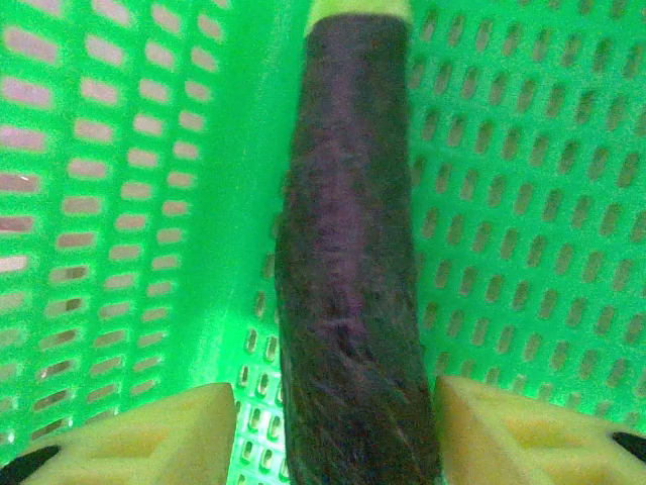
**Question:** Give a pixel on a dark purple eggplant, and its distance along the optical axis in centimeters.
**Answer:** [348, 263], 7 cm

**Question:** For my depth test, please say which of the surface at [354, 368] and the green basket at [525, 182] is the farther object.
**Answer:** The green basket at [525, 182].

